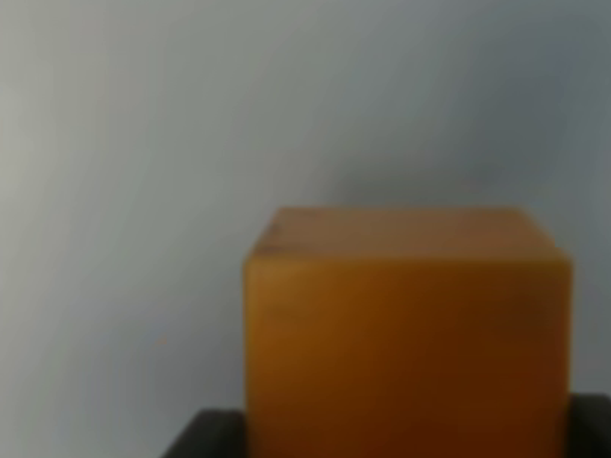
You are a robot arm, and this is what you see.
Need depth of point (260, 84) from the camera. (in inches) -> I'd say 7.6 in.
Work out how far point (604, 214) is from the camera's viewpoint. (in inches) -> That's 8.1 in.
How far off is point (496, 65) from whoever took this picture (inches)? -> Approximately 7.8 in.
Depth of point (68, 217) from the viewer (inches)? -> Around 7.6 in.
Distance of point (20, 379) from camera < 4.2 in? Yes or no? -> No.
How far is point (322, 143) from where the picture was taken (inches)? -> Approximately 7.7 in.
